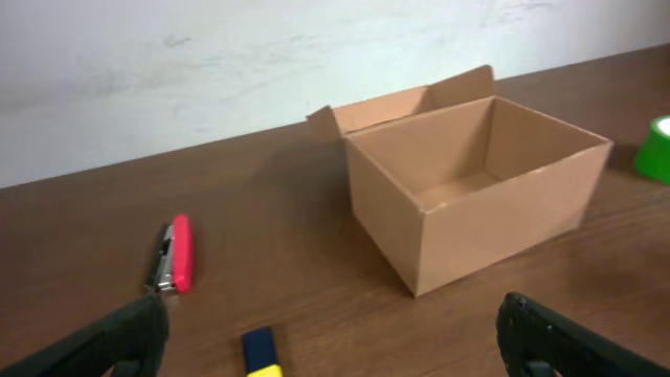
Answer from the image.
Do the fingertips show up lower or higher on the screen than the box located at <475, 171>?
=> The fingertips are lower in the photo.
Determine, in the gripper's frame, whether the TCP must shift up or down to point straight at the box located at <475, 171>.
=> It's down.
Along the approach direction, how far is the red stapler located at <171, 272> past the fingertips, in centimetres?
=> 19.3 centimetres in the pointing direction.
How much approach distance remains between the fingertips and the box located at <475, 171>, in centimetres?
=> Still 33.5 centimetres.
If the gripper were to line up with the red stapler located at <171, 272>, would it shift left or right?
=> left
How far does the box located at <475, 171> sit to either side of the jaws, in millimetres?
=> Just about 181 millimetres right.
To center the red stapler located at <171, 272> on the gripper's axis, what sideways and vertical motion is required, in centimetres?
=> Move 16.3 centimetres left and 14.9 centimetres down.
